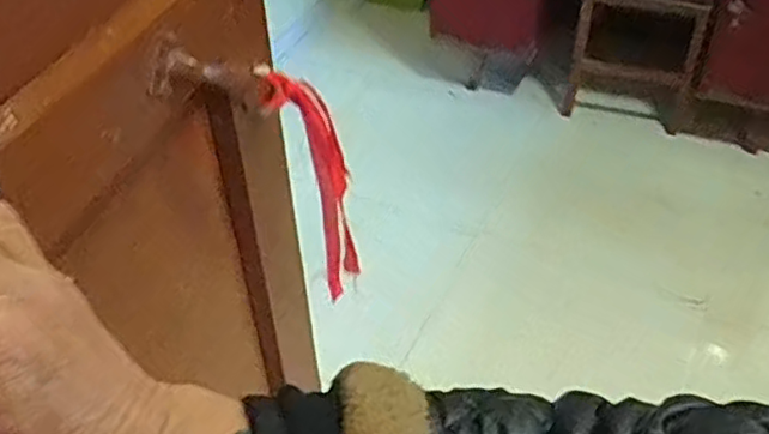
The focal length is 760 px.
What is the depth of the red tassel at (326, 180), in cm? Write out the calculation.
Endpoints: (261, 66), (342, 294)
Real size ≈ 18.0 cm
Size in pixels = √((342 - 261)² + (294 - 66)²) = 242 px
Depth = focal length × real size / size in pixels = 760 × 18.0 / 242 = 56.5 cm
